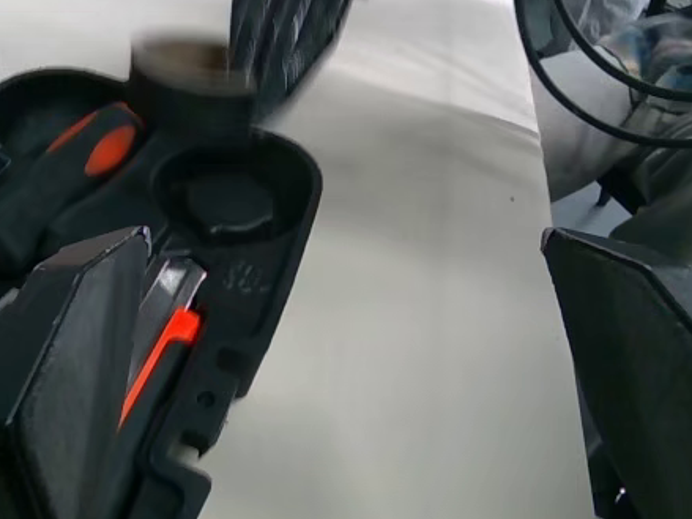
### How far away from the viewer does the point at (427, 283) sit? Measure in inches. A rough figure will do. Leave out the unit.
10

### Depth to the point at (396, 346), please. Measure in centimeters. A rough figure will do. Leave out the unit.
22

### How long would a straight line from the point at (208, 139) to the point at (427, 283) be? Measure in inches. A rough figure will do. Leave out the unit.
4

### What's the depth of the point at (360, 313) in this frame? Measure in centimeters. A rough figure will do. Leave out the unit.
22

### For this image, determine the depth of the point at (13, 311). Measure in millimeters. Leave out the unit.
69

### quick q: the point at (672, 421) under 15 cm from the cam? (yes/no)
yes

